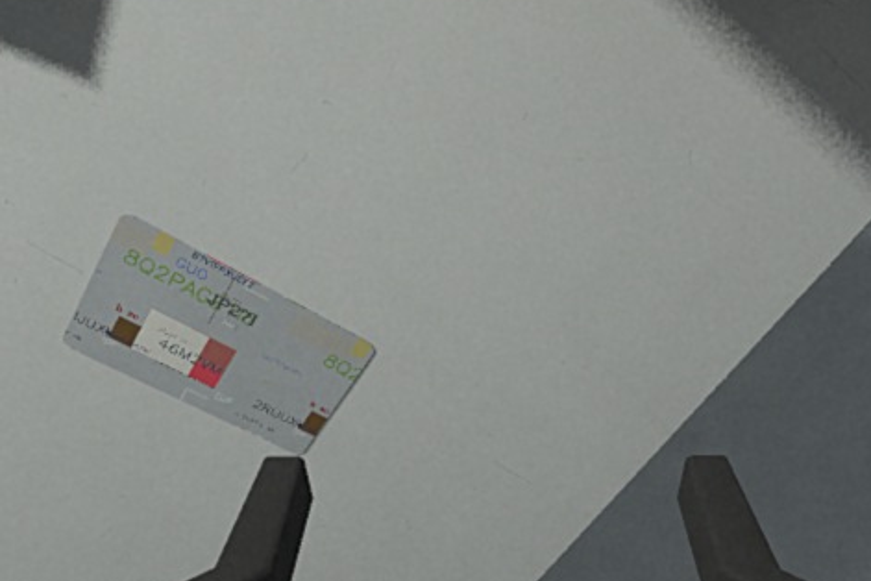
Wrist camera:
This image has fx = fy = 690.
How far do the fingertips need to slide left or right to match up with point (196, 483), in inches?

4.2 in to the left or so.

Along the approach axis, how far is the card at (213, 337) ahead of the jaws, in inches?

About 3.4 in, forward only.

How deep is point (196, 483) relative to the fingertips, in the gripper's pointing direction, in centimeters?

7.8 cm ahead.

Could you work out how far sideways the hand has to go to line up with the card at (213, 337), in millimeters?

Just about 89 mm to the left.

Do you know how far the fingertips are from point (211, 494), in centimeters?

roughly 16.3 cm

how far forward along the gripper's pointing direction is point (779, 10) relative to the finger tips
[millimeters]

107 mm along the approach axis.

